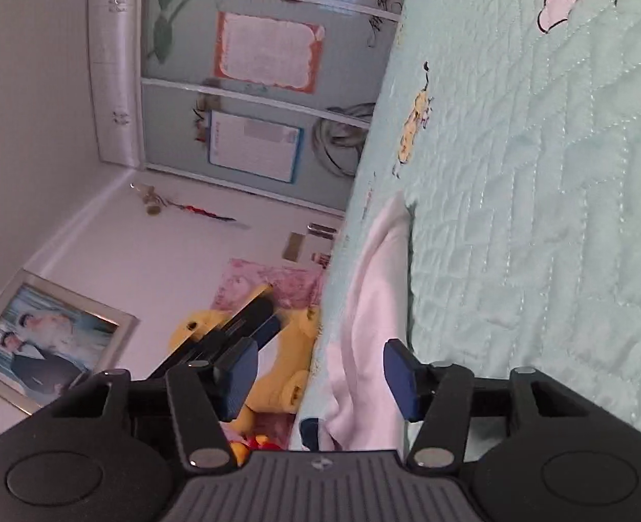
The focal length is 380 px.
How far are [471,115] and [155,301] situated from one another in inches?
76.90

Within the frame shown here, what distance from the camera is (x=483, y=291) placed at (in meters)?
0.14

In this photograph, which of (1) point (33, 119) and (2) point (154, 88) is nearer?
(1) point (33, 119)

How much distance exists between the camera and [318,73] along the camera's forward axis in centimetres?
195.9

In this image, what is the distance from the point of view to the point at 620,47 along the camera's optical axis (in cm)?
6.5

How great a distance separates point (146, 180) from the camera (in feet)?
8.21

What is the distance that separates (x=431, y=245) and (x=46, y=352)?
6.462 feet

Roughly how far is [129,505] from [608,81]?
13.8cm

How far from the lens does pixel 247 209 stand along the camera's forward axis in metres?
2.50

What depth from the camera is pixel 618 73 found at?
0.07 meters

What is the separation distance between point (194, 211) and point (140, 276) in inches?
21.95

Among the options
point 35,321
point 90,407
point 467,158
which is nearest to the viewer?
point 90,407

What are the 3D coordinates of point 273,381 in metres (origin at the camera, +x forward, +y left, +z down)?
(1.233, 0.159, 0.405)

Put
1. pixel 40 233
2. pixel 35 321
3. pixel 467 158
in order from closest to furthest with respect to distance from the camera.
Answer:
pixel 467 158, pixel 35 321, pixel 40 233

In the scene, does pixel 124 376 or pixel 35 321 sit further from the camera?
pixel 35 321

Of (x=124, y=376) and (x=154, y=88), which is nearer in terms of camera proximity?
(x=124, y=376)

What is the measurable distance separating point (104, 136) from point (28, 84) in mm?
918

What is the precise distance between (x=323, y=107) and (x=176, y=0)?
1.12 metres

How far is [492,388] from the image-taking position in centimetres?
7.9

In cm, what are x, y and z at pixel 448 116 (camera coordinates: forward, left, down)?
(24.7, -9.1, -10.3)

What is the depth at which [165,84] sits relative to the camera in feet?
6.91

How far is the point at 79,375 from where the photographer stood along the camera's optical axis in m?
1.48

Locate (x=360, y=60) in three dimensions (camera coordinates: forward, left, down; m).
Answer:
(1.866, -0.214, -1.085)
